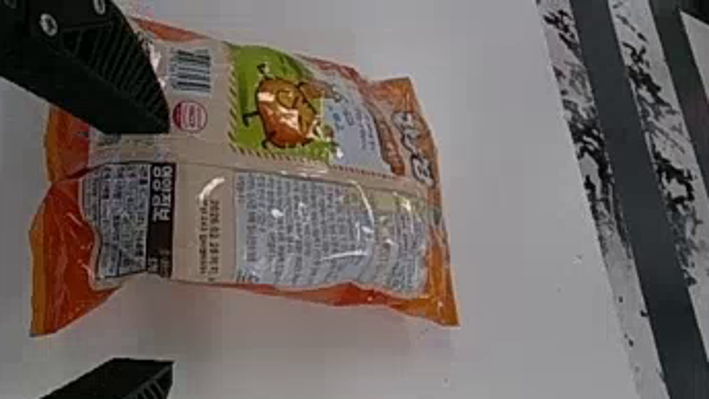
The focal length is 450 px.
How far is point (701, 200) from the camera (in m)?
2.108
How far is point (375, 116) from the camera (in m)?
0.254
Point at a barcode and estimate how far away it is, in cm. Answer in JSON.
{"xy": [190, 62], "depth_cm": 20.5}
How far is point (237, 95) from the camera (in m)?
0.206
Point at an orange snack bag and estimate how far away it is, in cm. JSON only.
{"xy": [276, 200], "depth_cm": 20.3}
